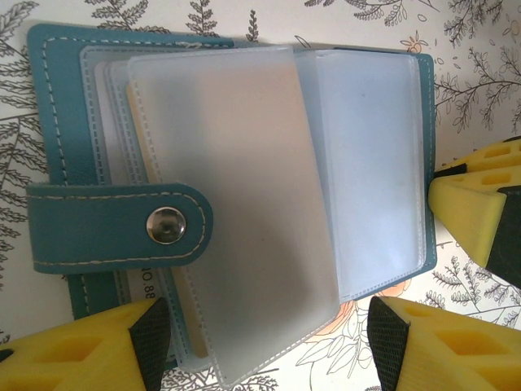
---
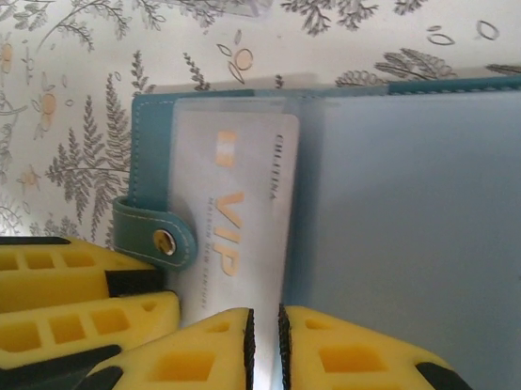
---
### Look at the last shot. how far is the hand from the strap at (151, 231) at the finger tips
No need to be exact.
0.06m

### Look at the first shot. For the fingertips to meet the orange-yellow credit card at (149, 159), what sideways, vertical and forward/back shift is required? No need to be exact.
0.03m to the left / 0.04m up / 0.01m forward

